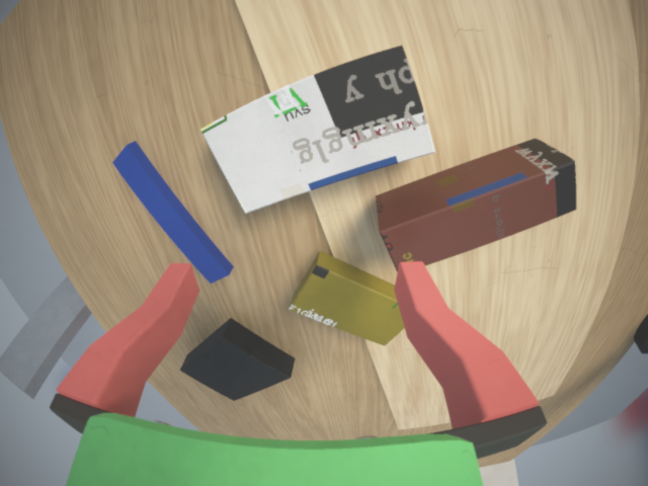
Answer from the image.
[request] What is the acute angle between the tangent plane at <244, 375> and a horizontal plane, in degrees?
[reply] 0°.
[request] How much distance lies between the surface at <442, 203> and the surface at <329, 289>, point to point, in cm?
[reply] 8.2 centimetres.
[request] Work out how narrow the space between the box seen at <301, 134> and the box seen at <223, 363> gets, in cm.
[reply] 11.2 centimetres.
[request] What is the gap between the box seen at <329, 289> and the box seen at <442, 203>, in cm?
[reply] 3.0 centimetres.
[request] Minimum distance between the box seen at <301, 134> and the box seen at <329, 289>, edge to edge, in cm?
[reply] 4.3 centimetres.
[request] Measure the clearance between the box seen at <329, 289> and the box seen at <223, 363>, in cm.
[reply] 6.2 centimetres.
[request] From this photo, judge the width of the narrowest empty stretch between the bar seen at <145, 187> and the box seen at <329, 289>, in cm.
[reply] 4.3 centimetres.
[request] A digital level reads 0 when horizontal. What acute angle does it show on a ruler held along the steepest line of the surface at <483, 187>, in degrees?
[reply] 89°.
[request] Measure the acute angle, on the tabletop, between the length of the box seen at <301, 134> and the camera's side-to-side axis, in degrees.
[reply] 22°.
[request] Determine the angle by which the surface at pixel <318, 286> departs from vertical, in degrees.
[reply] 90°.
